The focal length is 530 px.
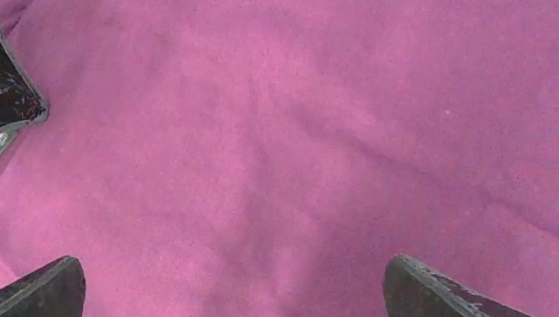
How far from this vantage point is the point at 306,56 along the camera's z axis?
1.055ft

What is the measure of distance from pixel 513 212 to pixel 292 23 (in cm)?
16.4

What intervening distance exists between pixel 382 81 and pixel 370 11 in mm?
45

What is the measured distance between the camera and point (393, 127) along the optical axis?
1.004ft

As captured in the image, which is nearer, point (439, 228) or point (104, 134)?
point (439, 228)

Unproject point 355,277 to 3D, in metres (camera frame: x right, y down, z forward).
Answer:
(0.040, 0.064, 0.285)

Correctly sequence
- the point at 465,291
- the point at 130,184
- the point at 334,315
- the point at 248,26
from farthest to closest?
the point at 248,26, the point at 130,184, the point at 334,315, the point at 465,291

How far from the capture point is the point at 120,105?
0.322m

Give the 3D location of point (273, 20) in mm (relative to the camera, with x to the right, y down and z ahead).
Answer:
(-5, -83, 330)

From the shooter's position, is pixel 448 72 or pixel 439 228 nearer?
pixel 439 228

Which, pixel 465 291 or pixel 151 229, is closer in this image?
pixel 465 291

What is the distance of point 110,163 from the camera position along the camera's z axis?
0.312 meters

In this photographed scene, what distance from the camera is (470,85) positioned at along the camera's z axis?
31.0 cm

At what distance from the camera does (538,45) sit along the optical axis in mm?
313

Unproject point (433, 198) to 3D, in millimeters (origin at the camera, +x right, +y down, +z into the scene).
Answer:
(83, 22, 293)

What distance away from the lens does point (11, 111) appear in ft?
0.957

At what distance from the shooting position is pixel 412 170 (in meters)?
0.298

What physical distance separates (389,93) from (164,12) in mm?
148

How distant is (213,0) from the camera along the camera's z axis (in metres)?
0.337

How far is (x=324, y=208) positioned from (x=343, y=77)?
7.8 cm

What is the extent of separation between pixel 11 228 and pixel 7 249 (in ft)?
0.042

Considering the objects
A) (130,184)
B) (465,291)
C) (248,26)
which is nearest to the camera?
(465,291)

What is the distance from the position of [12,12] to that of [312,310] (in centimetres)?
27.3
